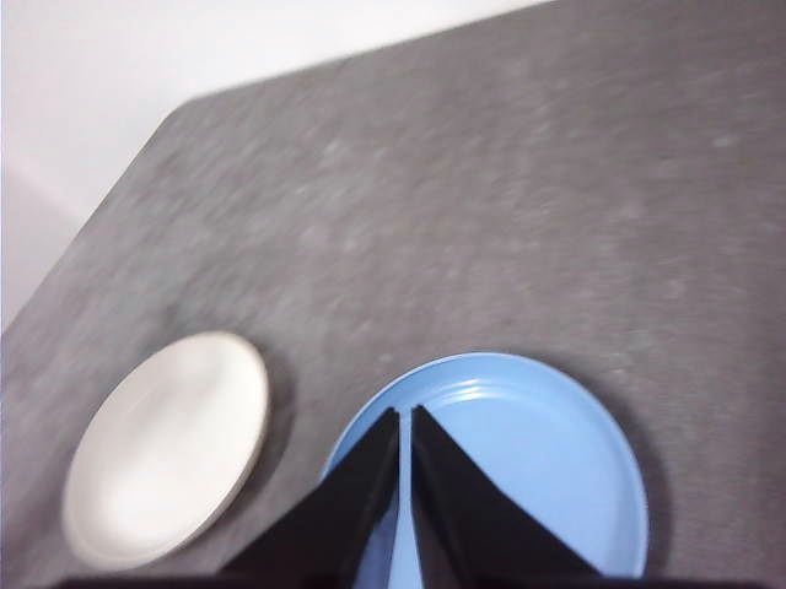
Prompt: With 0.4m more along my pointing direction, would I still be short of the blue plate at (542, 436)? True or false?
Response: false

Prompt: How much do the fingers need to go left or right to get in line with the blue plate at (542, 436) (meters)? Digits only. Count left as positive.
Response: -0.085

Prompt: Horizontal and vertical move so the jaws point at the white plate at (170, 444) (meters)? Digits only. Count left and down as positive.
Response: (0.200, 0.222)

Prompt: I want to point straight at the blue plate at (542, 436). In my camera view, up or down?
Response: down

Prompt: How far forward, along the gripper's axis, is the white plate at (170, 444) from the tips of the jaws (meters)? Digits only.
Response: 0.293

